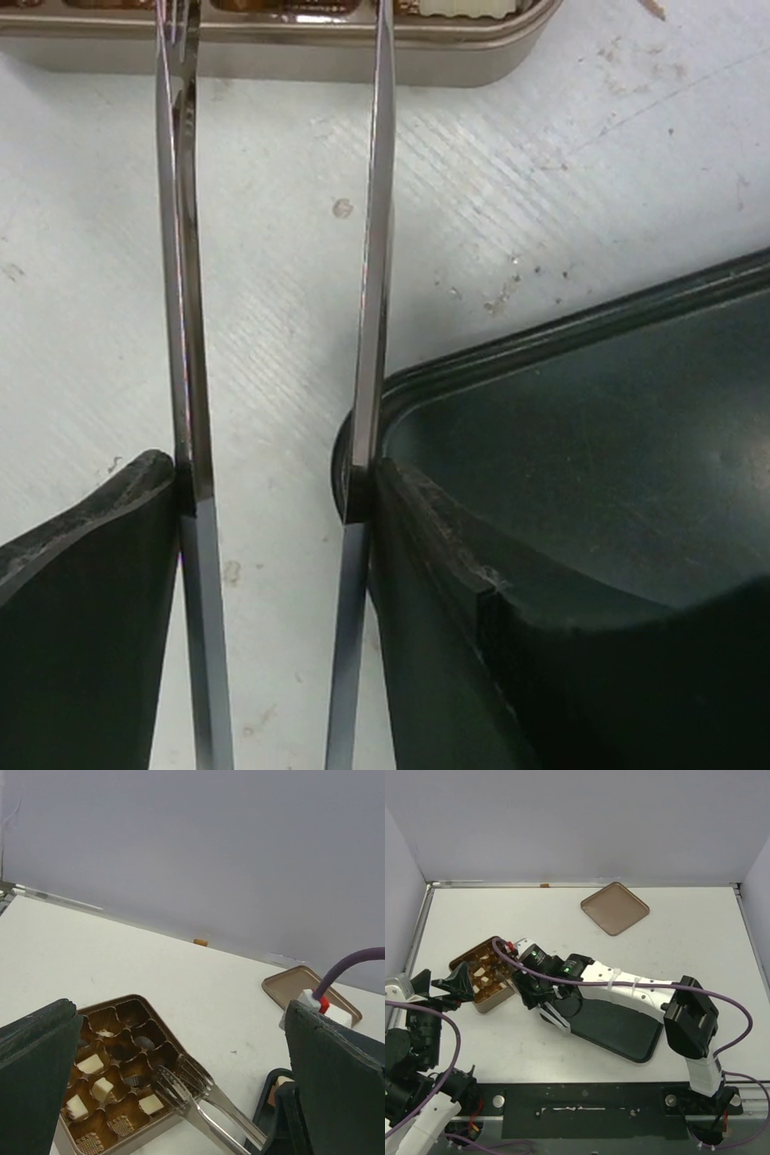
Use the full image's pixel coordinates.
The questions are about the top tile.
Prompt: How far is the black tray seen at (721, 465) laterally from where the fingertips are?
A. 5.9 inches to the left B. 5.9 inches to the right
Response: B

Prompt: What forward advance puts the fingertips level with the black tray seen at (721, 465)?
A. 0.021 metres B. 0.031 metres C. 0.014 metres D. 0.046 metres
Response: D

